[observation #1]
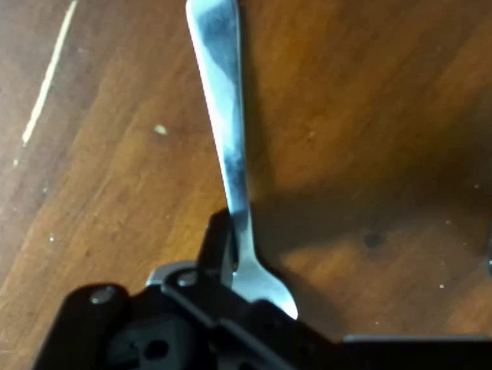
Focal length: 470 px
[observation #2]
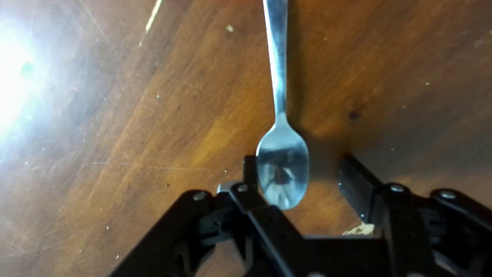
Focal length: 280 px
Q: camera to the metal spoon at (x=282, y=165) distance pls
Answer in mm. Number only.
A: 159
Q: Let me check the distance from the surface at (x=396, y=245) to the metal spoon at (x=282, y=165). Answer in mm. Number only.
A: 83
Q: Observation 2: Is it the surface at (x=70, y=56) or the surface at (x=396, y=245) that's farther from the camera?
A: surface at (x=70, y=56)
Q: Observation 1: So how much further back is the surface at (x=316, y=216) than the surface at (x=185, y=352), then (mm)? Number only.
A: 35
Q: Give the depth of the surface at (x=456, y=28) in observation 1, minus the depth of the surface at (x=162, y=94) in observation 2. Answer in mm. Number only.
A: -22
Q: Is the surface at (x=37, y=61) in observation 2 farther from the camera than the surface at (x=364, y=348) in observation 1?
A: Yes.
